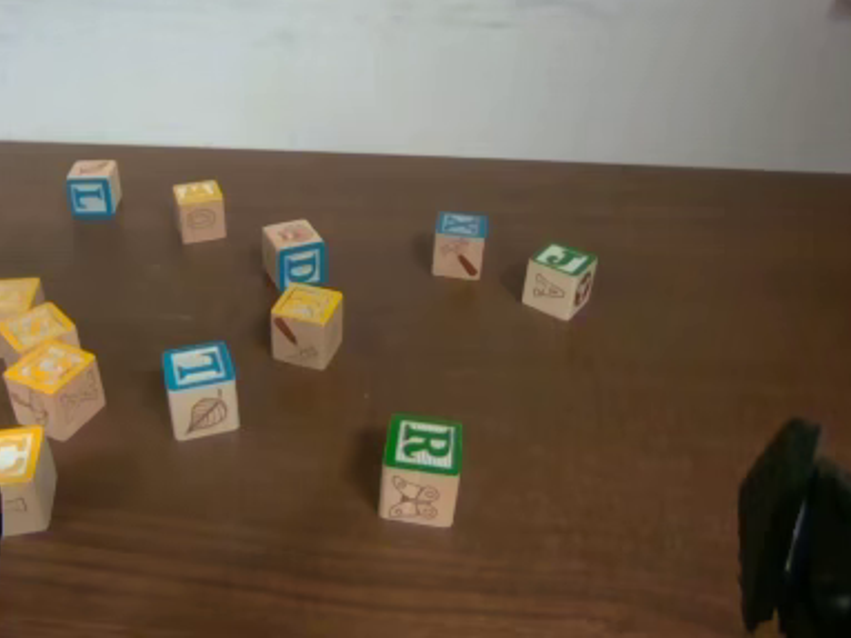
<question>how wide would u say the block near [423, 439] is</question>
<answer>about 3 centimeters</answer>
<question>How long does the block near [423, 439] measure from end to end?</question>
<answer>about 4 centimeters</answer>
